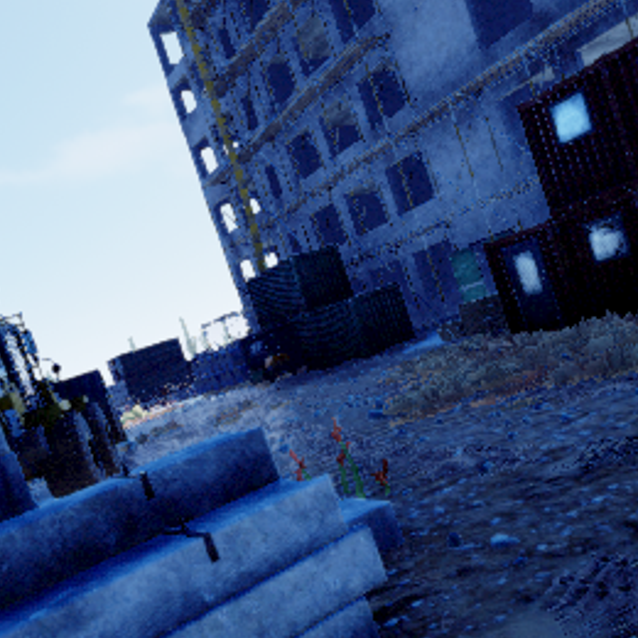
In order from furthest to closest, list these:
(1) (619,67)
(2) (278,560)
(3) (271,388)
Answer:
(3) (271,388), (1) (619,67), (2) (278,560)

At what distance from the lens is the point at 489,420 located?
1078 centimetres

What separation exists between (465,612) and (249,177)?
4783cm

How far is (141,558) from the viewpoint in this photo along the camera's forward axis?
4.37 m

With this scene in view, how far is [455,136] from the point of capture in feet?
103

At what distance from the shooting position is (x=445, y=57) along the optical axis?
101 ft

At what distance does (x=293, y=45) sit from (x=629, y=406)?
1355 inches

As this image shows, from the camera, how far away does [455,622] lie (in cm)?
479

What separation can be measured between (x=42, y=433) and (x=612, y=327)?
10766 millimetres

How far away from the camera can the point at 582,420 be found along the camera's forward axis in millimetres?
8882

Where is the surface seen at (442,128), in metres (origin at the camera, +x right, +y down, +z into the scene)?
(5.15, -7.60, 31.96)

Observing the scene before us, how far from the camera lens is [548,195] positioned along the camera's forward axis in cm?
1752

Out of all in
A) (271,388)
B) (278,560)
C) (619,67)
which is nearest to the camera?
(278,560)

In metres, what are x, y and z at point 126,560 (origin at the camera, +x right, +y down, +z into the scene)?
(-1.06, 1.37, 4.44)

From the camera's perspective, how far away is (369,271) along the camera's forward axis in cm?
3963

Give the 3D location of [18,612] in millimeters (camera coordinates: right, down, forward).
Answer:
(-1535, 1527, 4106)

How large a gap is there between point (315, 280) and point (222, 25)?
1876 centimetres

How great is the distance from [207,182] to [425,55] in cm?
2069

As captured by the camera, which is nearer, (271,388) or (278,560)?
(278,560)

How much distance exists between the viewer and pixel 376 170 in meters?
36.7

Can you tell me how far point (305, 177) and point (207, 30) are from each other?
11.0 m
